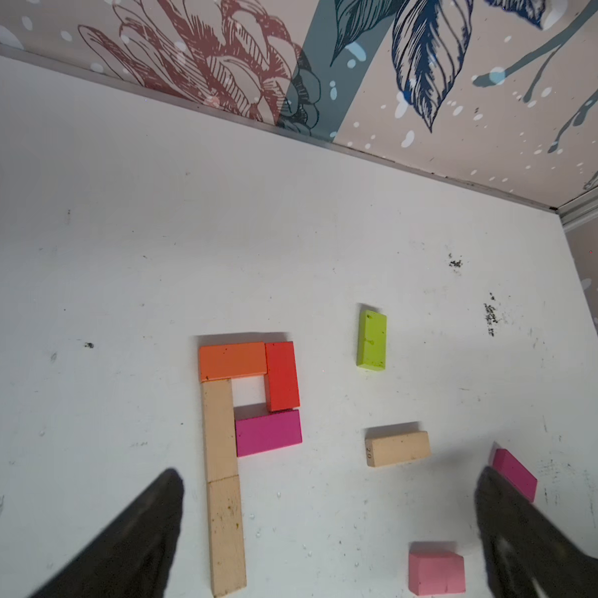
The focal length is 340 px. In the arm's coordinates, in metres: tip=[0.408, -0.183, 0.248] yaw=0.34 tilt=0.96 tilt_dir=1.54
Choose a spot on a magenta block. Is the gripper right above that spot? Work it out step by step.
Magenta block: at (267, 432)
Spot straight below the gripper: (205, 457)
Error right in the picture ~ 0.051 m
Error up in the picture ~ 0.018 m
Picture right, in the arm's axes = (cos(yaw), sin(yaw)) = (cos(0.34), sin(0.34)) = (0.943, 0.333)
Picture up, in the arm's axes = (-sin(yaw), cos(yaw)) = (-0.333, 0.943)
Move = error right * picture right + error up * picture up = 0.051 * (0.943, 0.333) + 0.018 * (-0.333, 0.943) = (0.042, 0.034) m
Goal = tip + move = (0.408, -0.183) + (0.042, 0.034) = (0.450, -0.149) m
Distance to move = sqrt(0.042**2 + 0.034**2) = 0.054 m
Lined up (within 0.02 m)? 0.054 >= 0.02, so no
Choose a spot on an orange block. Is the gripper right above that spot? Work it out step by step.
Orange block: at (224, 360)
Spot straight below the gripper: (205, 457)
Error right in the picture ~ 0.006 m
Error up in the picture ~ 0.075 m
Picture right, in the arm's axes = (cos(yaw), sin(yaw)) = (cos(0.34), sin(0.34)) = (0.943, 0.333)
Picture up, in the arm's axes = (-sin(yaw), cos(yaw)) = (-0.333, 0.943)
Move = error right * picture right + error up * picture up = 0.006 * (0.943, 0.333) + 0.075 * (-0.333, 0.943) = (-0.019, 0.073) m
Goal = tip + move = (0.408, -0.183) + (-0.019, 0.073) = (0.389, -0.110) m
Distance to move = sqrt((-0.019)**2 + 0.073**2) = 0.075 m
Lined up (within 0.02 m)? 0.075 >= 0.02, so no
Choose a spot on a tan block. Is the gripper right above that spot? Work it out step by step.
Tan block: at (406, 447)
Spot straight below the gripper: (205, 457)
Error right in the picture ~ 0.206 m
Error up in the picture ~ 0.006 m
Picture right, in the arm's axes = (cos(yaw), sin(yaw)) = (cos(0.34), sin(0.34)) = (0.943, 0.333)
Picture up, in the arm's axes = (-sin(yaw), cos(yaw)) = (-0.333, 0.943)
Move = error right * picture right + error up * picture up = 0.206 * (0.943, 0.333) + 0.006 * (-0.333, 0.943) = (0.192, 0.074) m
Goal = tip + move = (0.408, -0.183) + (0.192, 0.074) = (0.600, -0.109) m
Distance to move = sqrt(0.192**2 + 0.074**2) = 0.206 m
Lined up (within 0.02 m)? 0.206 >= 0.02, so no
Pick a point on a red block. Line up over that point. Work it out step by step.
Red block: at (280, 354)
Spot straight below the gripper: (205, 457)
Error right in the picture ~ 0.059 m
Error up in the picture ~ 0.086 m
Picture right, in the arm's axes = (cos(yaw), sin(yaw)) = (cos(0.34), sin(0.34)) = (0.943, 0.333)
Picture up, in the arm's axes = (-sin(yaw), cos(yaw)) = (-0.333, 0.943)
Move = error right * picture right + error up * picture up = 0.059 * (0.943, 0.333) + 0.086 * (-0.333, 0.943) = (0.027, 0.101) m
Goal = tip + move = (0.408, -0.183) + (0.027, 0.101) = (0.435, -0.082) m
Distance to move = sqrt(0.027**2 + 0.101**2) = 0.105 m
Lined up to begin with (within 0.02 m)? 0.105 >= 0.02, so no
